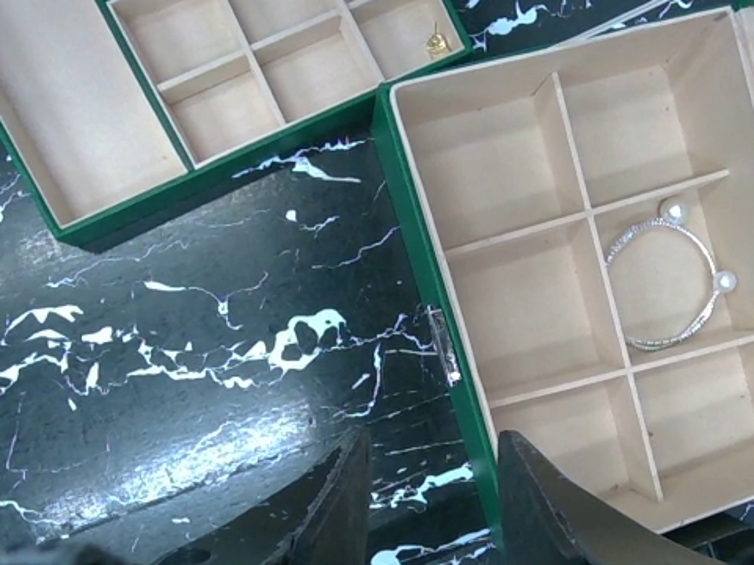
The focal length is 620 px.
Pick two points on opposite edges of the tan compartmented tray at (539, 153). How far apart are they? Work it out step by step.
True size ≈ 22.4 cm
Edges: (562, 49), (693, 518)
Size in pixels = √((693 - 562)² + (518 - 49)²) = 487 px
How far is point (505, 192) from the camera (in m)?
0.322
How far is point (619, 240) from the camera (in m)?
0.330
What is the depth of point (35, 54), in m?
0.285
